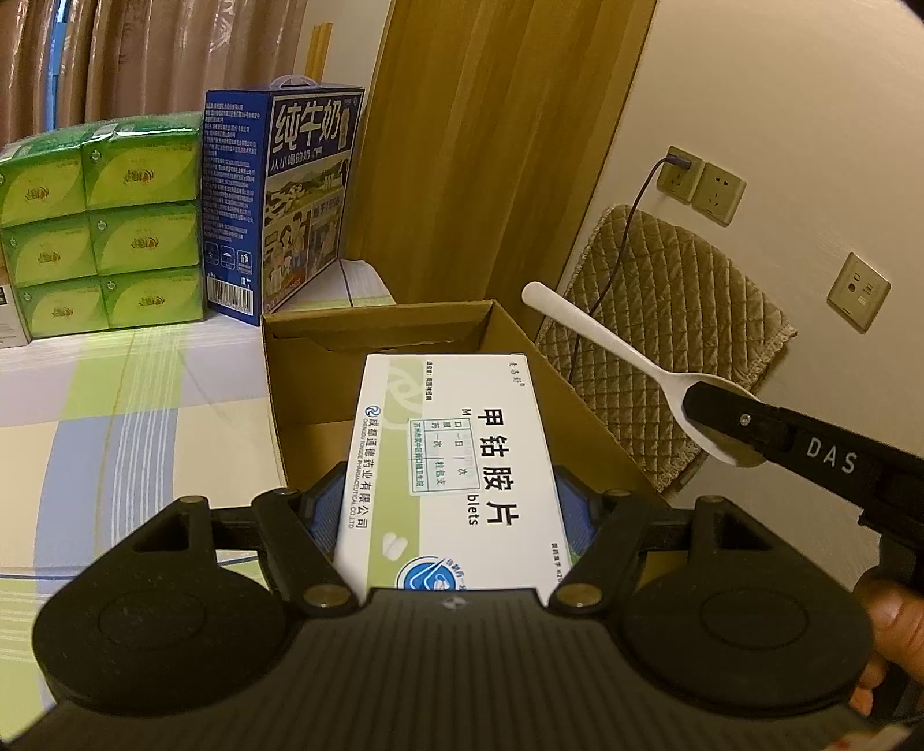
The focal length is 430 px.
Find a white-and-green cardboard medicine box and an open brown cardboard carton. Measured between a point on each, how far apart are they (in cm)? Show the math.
White-and-green cardboard medicine box: at (457, 463), depth ≈ 13.3 cm
Open brown cardboard carton: at (301, 405), depth ≈ 37.3 cm
Offset across the image ≈ 14.0 cm
Depth offset = 37.3 − 13.3 = 24.0 cm
Total distance = √(offset across the image² + depth offset²) = √(14.0² + 24.0²) = 27.8 cm
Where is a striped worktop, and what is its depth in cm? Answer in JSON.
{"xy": [116, 416], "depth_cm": 33.1}
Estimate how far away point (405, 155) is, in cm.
59.3
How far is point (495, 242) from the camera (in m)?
0.794
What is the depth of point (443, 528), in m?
0.112
